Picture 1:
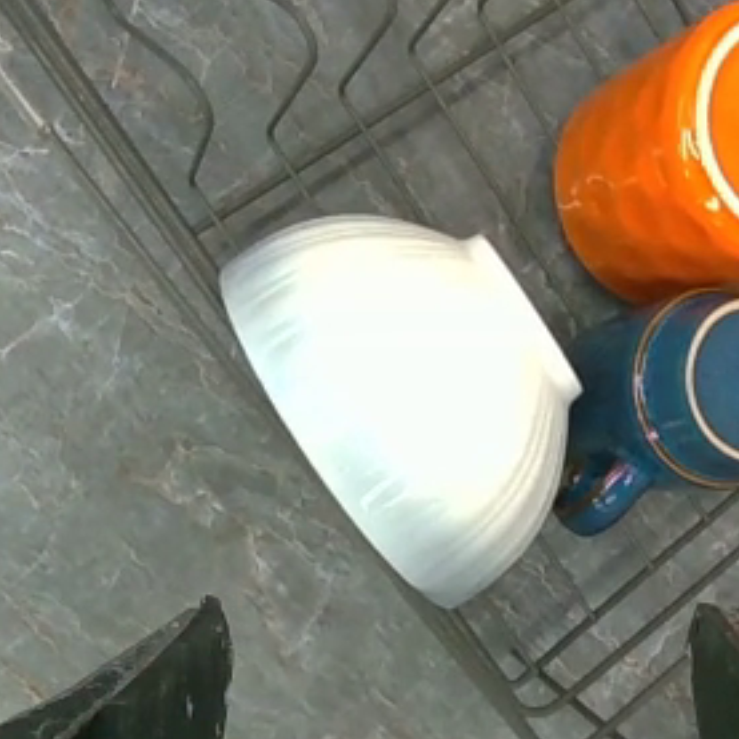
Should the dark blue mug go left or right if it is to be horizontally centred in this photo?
left
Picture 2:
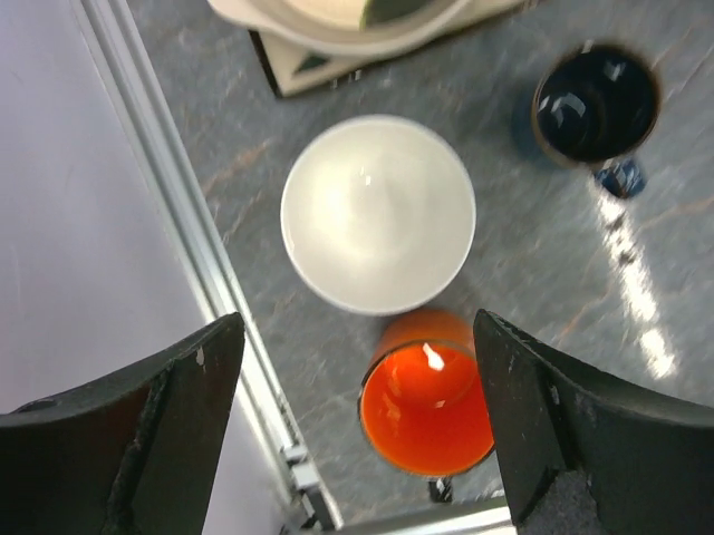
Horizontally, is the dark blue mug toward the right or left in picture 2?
right
